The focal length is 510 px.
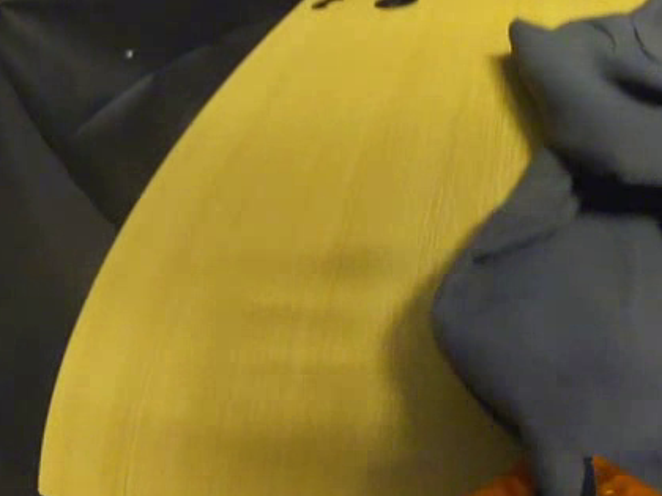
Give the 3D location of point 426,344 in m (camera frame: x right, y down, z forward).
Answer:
(0.046, 0.054, 0.246)

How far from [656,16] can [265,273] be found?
454mm

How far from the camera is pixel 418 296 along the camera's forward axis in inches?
10.43

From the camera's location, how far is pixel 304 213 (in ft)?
1.094

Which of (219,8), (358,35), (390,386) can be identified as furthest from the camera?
(219,8)

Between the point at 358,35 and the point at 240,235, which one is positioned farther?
the point at 358,35

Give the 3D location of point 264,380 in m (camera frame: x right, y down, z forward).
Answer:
(-0.040, 0.077, 0.264)

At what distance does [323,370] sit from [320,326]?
0.094 feet

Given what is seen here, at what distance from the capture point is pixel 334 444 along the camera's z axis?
22.8 centimetres

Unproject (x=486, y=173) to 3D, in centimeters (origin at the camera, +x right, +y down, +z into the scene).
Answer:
(9.7, -5.4, 30.7)

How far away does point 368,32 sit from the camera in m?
0.492

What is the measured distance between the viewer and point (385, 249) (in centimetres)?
29.3

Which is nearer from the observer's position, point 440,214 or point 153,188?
point 440,214

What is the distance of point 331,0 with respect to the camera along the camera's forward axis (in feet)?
1.884

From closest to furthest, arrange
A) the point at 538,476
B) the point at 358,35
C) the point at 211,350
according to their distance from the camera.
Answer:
the point at 538,476 → the point at 211,350 → the point at 358,35

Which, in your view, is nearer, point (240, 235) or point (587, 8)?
point (240, 235)

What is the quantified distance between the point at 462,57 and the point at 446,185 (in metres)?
0.181

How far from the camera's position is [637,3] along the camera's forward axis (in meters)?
0.422

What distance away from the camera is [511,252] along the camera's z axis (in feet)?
0.764

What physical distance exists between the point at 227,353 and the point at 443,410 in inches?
5.04

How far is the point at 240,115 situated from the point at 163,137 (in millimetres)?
277

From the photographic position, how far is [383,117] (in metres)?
0.378

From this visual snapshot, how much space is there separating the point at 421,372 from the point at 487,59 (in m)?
0.316
